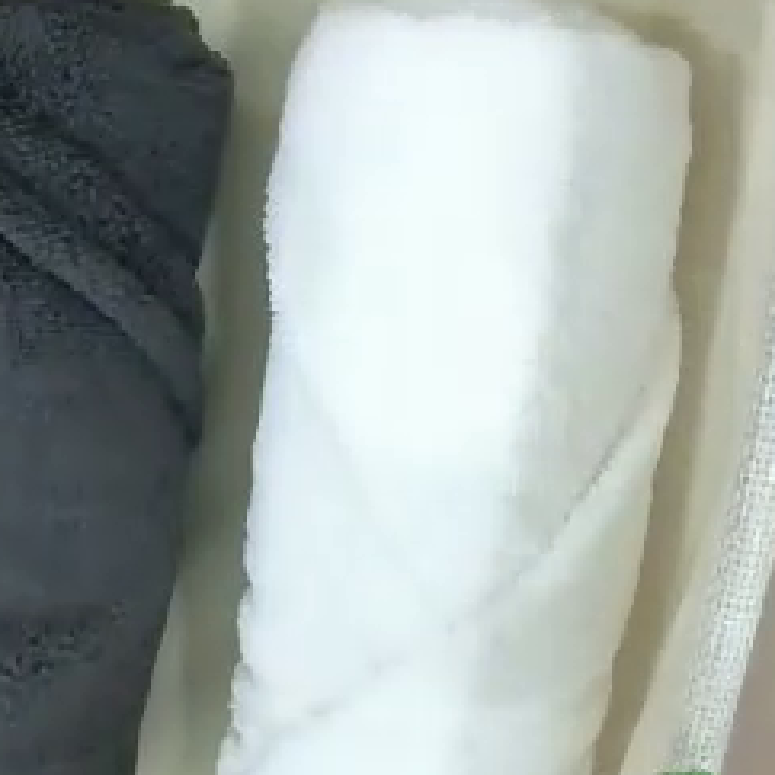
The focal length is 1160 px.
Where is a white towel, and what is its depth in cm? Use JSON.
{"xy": [485, 148], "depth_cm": 17.7}
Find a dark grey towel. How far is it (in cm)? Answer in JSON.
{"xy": [43, 132], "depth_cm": 20.6}
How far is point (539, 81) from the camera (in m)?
0.17
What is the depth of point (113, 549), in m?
0.24
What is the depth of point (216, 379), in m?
0.28
